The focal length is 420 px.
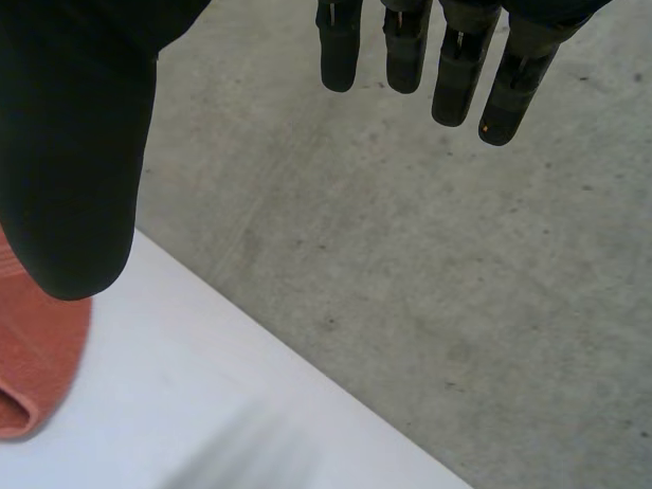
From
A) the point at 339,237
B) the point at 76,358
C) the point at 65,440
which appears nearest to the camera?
the point at 65,440

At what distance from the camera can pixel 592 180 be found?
0.556 m

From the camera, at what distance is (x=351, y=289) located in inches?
25.70

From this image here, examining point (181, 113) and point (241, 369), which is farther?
point (181, 113)

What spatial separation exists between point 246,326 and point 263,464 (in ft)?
0.871

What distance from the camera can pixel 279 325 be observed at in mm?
686

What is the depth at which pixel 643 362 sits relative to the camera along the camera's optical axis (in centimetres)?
55.1

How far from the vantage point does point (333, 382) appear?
66.1 cm

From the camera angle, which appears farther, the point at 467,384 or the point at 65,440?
the point at 467,384

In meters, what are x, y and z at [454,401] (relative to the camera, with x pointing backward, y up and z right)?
(-0.621, -0.233, 0.191)

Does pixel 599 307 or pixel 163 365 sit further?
pixel 599 307

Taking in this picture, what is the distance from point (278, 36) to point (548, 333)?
605 mm

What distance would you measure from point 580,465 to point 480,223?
36.1cm

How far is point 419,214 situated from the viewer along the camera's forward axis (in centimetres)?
61.9

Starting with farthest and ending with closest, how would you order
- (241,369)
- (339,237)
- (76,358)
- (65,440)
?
(339,237) > (241,369) > (76,358) > (65,440)

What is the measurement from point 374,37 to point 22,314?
1.902 ft

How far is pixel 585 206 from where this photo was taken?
56.0 cm

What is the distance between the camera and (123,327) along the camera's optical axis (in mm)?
482

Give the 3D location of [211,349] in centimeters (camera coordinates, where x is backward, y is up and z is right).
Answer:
(-54.3, -13.7, -14.9)

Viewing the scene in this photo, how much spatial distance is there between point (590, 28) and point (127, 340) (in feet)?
2.301

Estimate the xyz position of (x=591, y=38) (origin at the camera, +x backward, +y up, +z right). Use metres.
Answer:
(-0.547, 0.274, 0.352)

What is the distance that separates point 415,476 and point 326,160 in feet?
1.538

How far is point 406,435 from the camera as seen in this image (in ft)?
2.103
